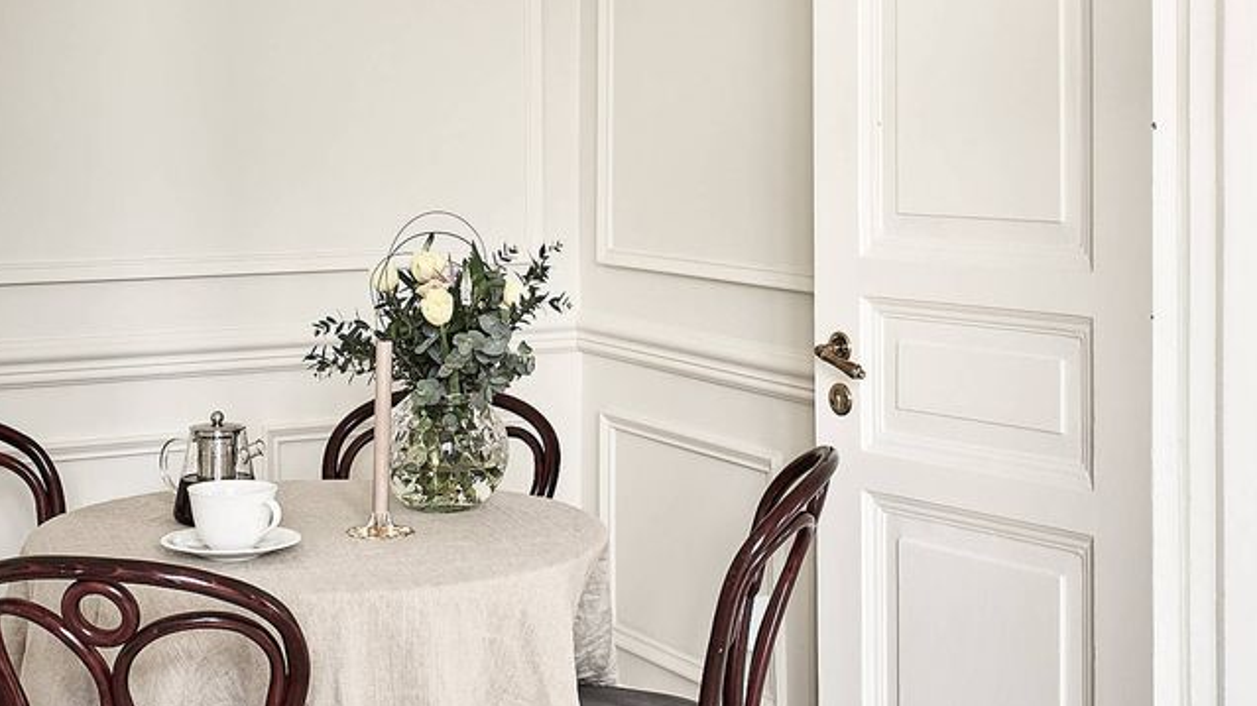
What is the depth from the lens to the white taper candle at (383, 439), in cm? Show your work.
Edges: (384, 341), (383, 538)
Actual size parallel to the image plane: about 29.0 cm
Size in the image = sqrt((384 - 383)^2 + (538 - 341)^2) = 197 px
Focal length: about 1900 px
Distance = focal length * actual size / size in the image = 1900 * 29.0 / 197 = 279.7 cm
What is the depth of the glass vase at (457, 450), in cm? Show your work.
Edges: (392, 457), (508, 457)
Actual size parallel to the image plane: about 17.9 cm
Size in the image = 508 - 392 = 116 px
Distance = focal length * actual size / size in the image = 1900 * 17.9 / 116 = 293.2 cm
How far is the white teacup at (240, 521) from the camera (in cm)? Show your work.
Edges: (191, 514), (280, 514)
Actual size parallel to the image plane: about 12.3 cm
Size in the image = 280 - 191 = 89 px
Distance = focal length * actual size / size in the image = 1900 * 12.3 / 89 = 262.6 cm
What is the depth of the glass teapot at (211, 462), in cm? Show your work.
Edges: (172, 512), (263, 444)
Actual size parallel to the image plane: about 16.5 cm
Size in the image = sqrt((263 - 172)^2 + (512 - 444)^2) = 114 px
Distance = focal length * actual size / size in the image = 1900 * 16.5 / 114 = 275.0 cm
